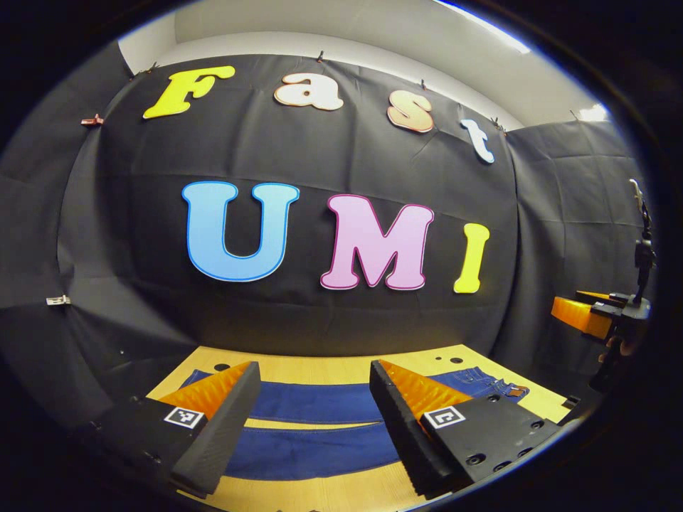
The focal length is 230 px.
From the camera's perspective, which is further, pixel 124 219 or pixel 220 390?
pixel 124 219

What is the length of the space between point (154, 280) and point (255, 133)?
2.165ft

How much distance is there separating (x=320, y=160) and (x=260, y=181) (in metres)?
0.203

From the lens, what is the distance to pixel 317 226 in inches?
26.80

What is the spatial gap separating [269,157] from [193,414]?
0.729 m

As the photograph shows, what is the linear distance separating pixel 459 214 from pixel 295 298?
2.293 feet

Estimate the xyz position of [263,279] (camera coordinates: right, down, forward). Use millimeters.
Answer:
(-237, 83, 661)

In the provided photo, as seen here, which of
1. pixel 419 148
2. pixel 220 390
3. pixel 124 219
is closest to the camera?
pixel 220 390

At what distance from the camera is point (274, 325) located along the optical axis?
2.343 ft

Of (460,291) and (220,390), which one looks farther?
(460,291)

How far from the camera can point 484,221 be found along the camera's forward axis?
82.5 centimetres

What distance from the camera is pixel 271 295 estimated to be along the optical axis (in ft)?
2.219

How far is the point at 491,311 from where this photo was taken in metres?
0.882

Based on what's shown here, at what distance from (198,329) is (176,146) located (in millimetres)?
747

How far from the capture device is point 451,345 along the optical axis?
2.903 feet

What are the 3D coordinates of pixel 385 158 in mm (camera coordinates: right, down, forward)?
(161, -378, 712)

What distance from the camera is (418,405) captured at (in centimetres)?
8.4

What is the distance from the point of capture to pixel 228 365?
0.656m

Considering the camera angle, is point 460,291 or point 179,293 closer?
point 179,293

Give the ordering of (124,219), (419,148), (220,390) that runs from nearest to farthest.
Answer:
(220,390)
(124,219)
(419,148)

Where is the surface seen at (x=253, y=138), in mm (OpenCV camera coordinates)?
(-270, -436, 604)

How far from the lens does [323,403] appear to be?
0.517 meters

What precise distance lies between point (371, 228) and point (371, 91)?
65.3 cm
